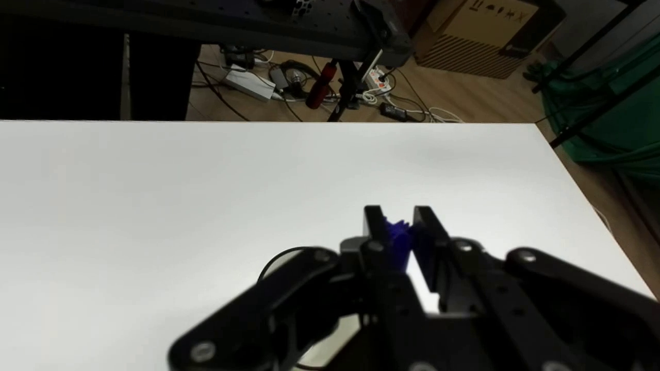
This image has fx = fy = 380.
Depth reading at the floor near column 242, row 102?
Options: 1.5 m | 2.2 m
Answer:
1.5 m
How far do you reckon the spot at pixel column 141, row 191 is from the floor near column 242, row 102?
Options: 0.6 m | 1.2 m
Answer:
1.2 m
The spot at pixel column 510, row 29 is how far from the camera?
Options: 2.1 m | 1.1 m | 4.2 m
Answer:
2.1 m
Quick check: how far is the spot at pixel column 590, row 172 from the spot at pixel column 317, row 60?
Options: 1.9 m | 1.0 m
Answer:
1.9 m
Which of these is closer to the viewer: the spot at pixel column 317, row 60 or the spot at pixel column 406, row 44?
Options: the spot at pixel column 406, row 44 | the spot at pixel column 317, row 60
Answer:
the spot at pixel column 406, row 44
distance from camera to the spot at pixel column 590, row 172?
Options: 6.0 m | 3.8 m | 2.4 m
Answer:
2.4 m
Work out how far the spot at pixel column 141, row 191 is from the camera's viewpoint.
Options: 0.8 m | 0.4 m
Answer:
0.4 m
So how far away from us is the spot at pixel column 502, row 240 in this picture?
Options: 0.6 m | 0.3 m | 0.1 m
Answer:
0.6 m
